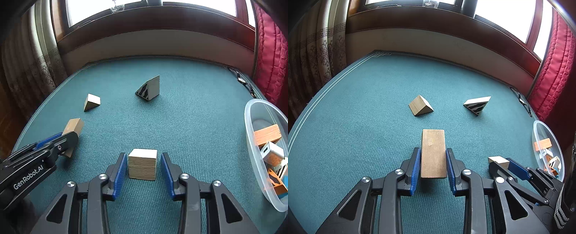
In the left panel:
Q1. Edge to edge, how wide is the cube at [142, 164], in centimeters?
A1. 3 cm

